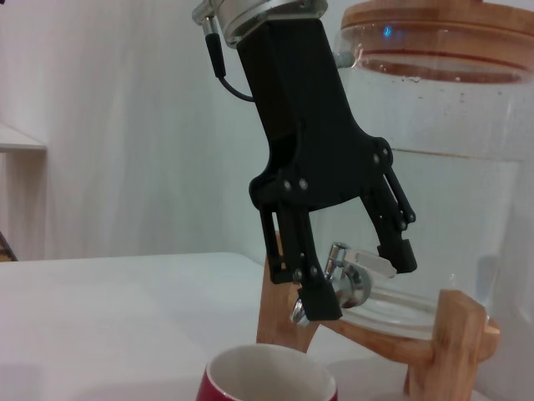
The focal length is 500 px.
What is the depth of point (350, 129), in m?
0.263
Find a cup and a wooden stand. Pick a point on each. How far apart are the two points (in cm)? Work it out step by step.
Cup: at (256, 372), depth ≈ 34.1 cm
Wooden stand: at (442, 362), depth ≈ 32.8 cm
Gap across the image ≈ 12.1 cm
Depth gap = 34.1 - 32.8 = 1.3 cm
Distance = sqrt(gap across the image^2 + depth gap^2) = sqrt(12.1^2 + 1.3^2) = 12.2 cm
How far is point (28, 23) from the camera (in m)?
1.773
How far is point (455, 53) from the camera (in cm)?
31.6
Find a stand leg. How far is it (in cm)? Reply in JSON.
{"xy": [445, 379], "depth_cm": 32.6}
